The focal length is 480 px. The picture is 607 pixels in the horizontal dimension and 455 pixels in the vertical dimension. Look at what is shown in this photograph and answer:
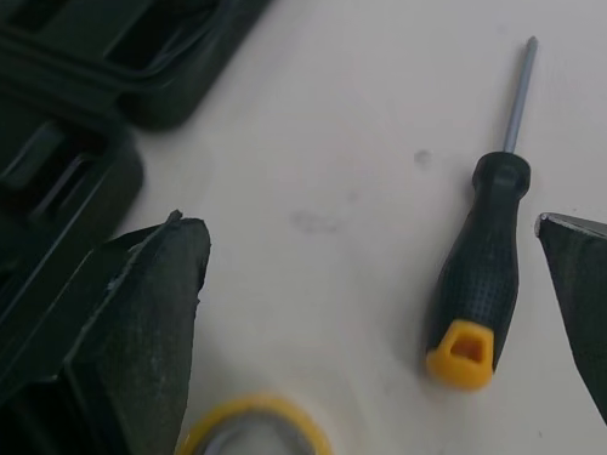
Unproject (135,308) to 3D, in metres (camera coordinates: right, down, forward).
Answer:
(-0.022, 0.011, 0.065)

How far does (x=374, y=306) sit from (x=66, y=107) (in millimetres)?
133

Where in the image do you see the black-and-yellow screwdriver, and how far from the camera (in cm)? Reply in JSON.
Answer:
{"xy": [482, 273], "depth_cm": 15.0}

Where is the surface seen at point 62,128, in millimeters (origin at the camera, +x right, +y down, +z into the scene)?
(-88, -36, 180)

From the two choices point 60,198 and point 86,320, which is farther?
point 60,198

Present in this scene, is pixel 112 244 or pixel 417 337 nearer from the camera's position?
pixel 112 244

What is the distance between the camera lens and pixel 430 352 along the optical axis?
14.9 centimetres

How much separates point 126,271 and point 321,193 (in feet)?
0.417

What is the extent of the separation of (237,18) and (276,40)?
1.13 inches

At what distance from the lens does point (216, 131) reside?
20.9cm

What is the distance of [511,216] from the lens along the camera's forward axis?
16.5 cm

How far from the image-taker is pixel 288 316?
0.546 ft

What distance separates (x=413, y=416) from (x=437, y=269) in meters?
0.052

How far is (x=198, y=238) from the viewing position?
0.100m

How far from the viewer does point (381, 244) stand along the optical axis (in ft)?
0.583

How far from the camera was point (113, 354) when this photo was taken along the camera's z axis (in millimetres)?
59

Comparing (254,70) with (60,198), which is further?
(254,70)

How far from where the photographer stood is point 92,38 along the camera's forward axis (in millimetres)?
194
